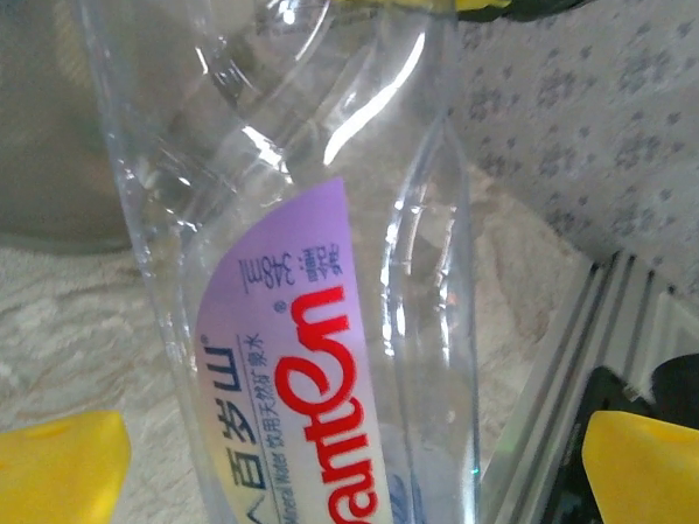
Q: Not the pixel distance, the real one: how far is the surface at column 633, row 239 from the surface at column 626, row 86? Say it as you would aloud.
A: Nineteen centimetres
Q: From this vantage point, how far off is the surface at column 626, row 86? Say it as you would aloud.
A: Forty-nine centimetres
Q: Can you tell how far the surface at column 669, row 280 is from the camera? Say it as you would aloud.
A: Fifty-seven centimetres
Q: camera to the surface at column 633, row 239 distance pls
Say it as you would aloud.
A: Fifty-seven centimetres
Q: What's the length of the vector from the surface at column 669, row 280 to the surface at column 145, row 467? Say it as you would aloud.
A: Sixty-one centimetres
